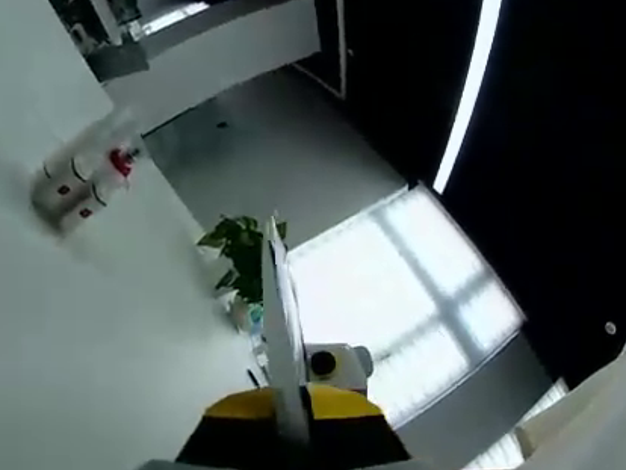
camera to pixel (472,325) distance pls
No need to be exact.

That's 97 inches.

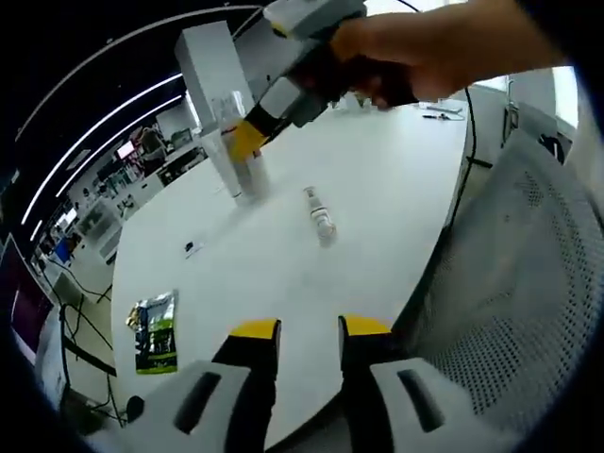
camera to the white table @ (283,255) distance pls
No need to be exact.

That's 12 inches.

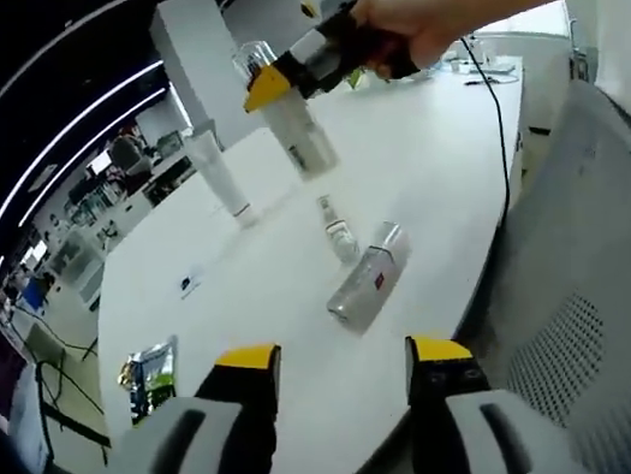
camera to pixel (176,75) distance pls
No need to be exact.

That's 87 inches.

